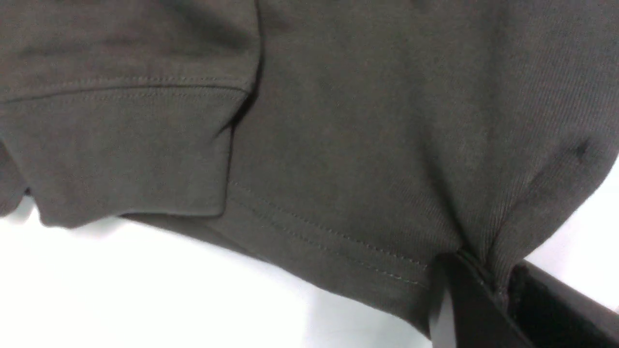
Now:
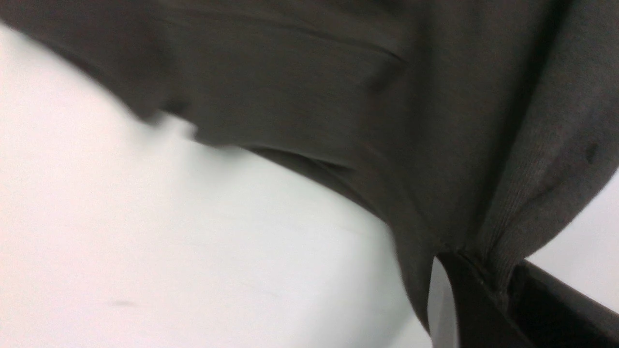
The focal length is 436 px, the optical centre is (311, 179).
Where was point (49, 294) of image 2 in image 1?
out of view
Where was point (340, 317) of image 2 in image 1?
out of view
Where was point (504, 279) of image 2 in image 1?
on the gripper
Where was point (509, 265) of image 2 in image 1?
on the gripper
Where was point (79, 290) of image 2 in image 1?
out of view
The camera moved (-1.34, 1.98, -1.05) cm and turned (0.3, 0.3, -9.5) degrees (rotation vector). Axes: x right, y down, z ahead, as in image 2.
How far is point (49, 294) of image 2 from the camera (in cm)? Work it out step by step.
Match in image 1: out of view, so can't triangulate
Depth by eye ~ 23.3 cm
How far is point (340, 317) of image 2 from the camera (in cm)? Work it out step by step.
Match in image 1: out of view, so can't triangulate
Depth by eye ~ 23.2 cm
